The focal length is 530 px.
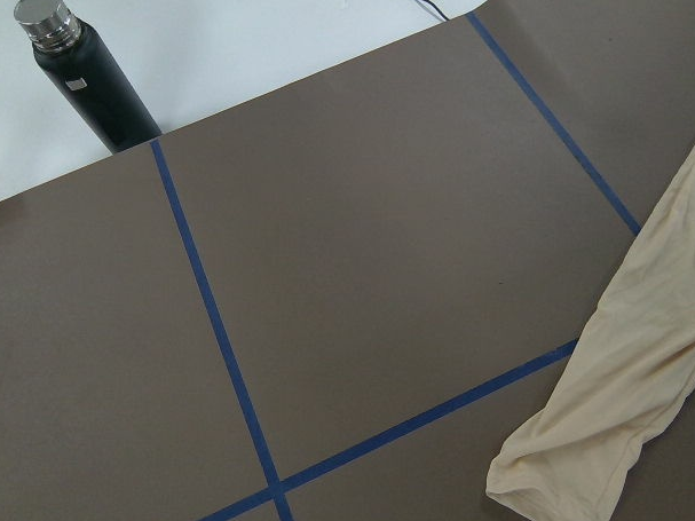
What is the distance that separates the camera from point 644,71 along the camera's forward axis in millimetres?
584

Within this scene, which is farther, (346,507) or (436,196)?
(436,196)

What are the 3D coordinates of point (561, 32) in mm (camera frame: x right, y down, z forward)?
(248, -264, 617)

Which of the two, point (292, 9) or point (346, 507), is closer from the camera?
point (346, 507)

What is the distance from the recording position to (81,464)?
466 millimetres

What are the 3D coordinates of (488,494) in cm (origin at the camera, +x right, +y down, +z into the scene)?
(11.4, 18.9, 42.5)

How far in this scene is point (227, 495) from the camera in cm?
44.5

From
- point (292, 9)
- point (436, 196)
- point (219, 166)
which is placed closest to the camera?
point (436, 196)

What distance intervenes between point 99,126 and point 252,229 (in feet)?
0.81

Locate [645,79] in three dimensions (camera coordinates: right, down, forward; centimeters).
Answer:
(32.5, -19.8, 58.0)

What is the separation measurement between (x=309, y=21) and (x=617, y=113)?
0.46 meters

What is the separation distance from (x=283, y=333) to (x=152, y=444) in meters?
0.15

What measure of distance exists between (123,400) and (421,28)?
2.067ft

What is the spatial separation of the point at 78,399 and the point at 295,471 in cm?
21.5

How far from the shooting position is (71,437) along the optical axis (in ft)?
1.56

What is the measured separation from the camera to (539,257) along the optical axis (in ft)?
1.66

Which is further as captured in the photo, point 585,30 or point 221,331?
point 585,30

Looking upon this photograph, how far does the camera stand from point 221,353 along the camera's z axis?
1.629 feet

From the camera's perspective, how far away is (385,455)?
44.7 centimetres

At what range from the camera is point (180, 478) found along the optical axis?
45.4cm

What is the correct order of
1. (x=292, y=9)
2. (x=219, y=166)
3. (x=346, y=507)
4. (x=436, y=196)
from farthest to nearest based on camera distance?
1. (x=292, y=9)
2. (x=219, y=166)
3. (x=436, y=196)
4. (x=346, y=507)

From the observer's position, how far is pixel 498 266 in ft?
1.66

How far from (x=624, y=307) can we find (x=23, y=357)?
564 millimetres
